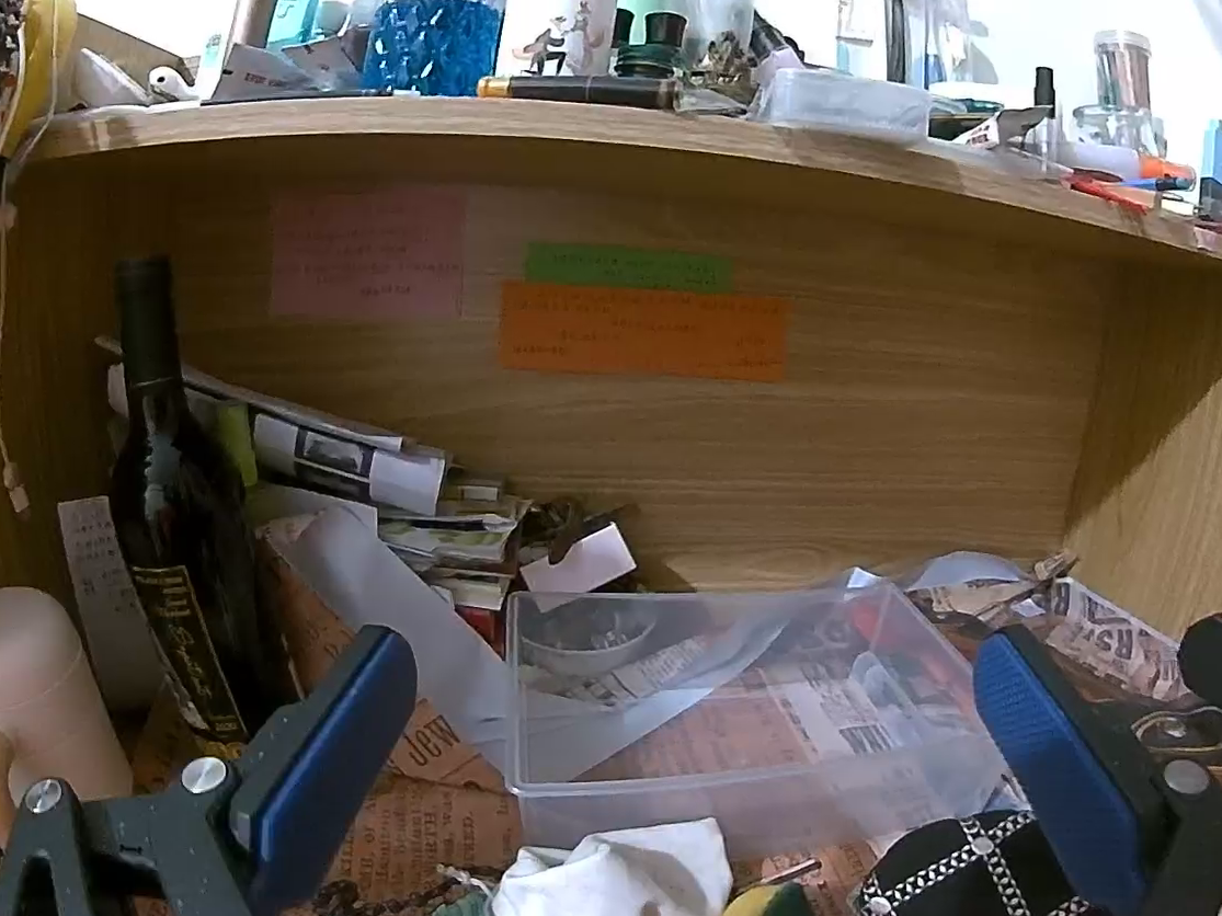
I'm curious how long the orange note at x=552, y=328 is.

0.207 meters

If you measured from the camera, would the tall dark bottle or the pink note at x=345, y=254 be closer?

The tall dark bottle

I need the width of the orange note at x=552, y=328.

0.061 meters

How long would a straight line from the orange note at x=552, y=328 to the pink note at x=345, y=254 be?

0.161 meters

How far away from the viewer does the green note at x=571, y=264 sit?

0.450 meters

